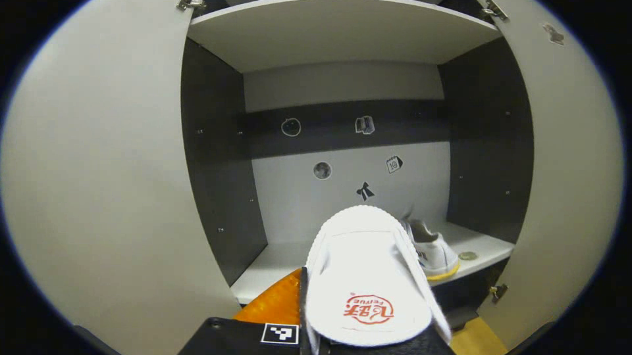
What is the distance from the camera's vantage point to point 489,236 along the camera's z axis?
30.9cm

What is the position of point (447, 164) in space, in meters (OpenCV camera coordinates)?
(0.326, -0.037, 0.449)

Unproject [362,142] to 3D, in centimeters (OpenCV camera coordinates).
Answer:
(9.9, -8.6, 43.7)

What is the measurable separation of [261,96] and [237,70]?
88 millimetres

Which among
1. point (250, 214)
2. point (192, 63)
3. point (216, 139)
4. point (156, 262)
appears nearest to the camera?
point (156, 262)

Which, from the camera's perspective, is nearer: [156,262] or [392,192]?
[156,262]

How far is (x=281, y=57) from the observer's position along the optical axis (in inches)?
13.72

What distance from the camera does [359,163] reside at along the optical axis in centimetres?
44.7

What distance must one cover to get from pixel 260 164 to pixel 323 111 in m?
0.19

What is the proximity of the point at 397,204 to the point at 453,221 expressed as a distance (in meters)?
0.17

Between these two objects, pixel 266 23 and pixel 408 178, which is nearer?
pixel 266 23

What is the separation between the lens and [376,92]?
41.1cm

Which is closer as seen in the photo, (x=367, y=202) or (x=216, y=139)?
(x=216, y=139)

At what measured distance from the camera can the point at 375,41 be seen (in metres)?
0.30

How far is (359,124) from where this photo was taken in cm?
42.8

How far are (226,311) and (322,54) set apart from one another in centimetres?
52.4

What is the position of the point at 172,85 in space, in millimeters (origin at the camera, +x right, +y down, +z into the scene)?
(-154, -111, 164)

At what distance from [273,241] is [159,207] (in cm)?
37.0

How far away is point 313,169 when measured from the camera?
0.45 meters

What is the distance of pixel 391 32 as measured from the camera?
255mm

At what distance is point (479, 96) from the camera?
284mm

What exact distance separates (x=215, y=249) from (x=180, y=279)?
0.307 feet

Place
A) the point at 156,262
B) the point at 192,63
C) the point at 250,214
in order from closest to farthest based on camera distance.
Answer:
the point at 156,262
the point at 192,63
the point at 250,214
